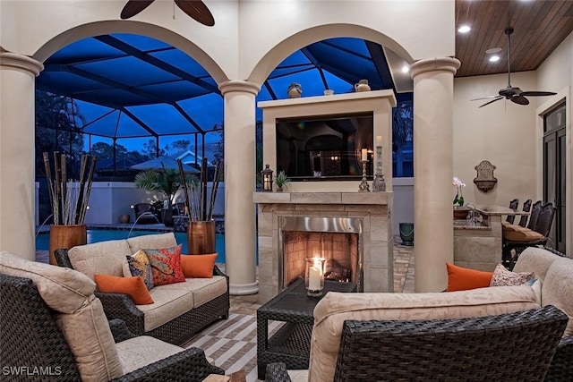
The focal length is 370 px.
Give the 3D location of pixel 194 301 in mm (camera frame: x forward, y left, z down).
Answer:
(3170, 778, 934)

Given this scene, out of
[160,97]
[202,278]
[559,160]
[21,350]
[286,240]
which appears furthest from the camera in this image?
[160,97]

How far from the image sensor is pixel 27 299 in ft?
4.39

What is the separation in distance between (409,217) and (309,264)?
25.2ft

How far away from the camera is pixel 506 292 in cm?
117

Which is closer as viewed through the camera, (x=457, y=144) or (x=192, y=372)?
(x=192, y=372)

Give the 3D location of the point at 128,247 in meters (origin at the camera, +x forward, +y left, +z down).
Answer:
(3.30, 1.40, 0.50)

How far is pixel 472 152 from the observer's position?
7.93m

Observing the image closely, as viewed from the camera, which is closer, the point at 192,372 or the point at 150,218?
the point at 192,372

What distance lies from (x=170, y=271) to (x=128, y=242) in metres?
0.45

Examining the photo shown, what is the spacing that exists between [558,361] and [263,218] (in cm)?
328

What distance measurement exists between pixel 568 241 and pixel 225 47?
6.00m

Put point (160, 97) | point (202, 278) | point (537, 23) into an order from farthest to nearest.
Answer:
point (160, 97) → point (537, 23) → point (202, 278)

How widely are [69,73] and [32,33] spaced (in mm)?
6727

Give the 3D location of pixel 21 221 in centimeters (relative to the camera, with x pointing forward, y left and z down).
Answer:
(388, 276, 32)

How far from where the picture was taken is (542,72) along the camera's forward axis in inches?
280

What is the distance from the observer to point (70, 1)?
3988 millimetres

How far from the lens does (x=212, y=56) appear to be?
4535 mm

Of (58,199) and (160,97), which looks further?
(160,97)

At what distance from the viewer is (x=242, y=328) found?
136 inches

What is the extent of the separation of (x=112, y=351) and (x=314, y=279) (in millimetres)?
1657

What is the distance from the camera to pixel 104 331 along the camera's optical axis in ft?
4.84

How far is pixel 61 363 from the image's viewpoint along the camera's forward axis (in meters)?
1.39
